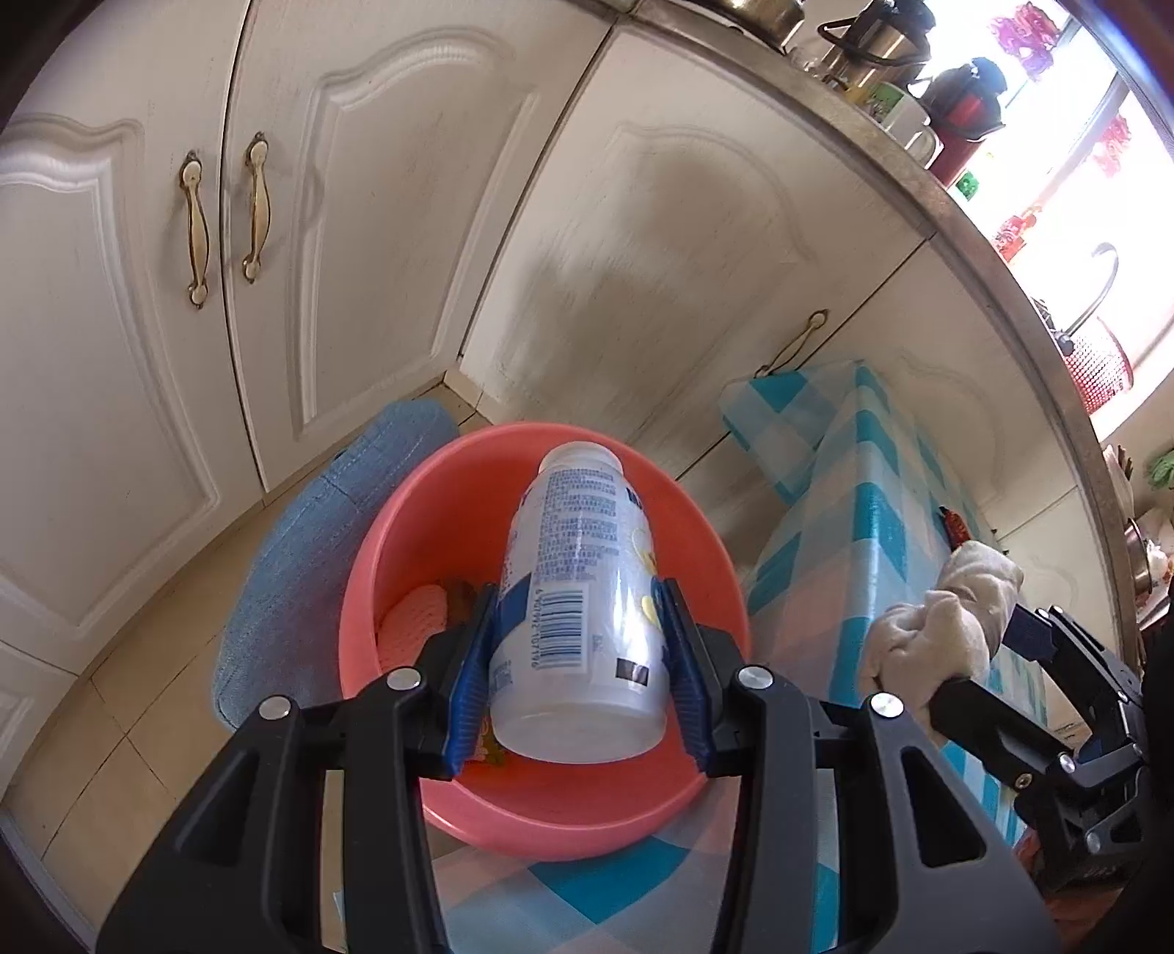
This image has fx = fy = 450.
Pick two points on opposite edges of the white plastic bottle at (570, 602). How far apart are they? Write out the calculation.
Real size ≈ 3.5 cm
Opposite edges: (499, 602), (652, 602)
Size in pixels = 652 − 499 = 153 px
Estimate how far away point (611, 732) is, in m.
0.08
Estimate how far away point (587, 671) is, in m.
0.08
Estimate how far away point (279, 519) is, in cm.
18.6
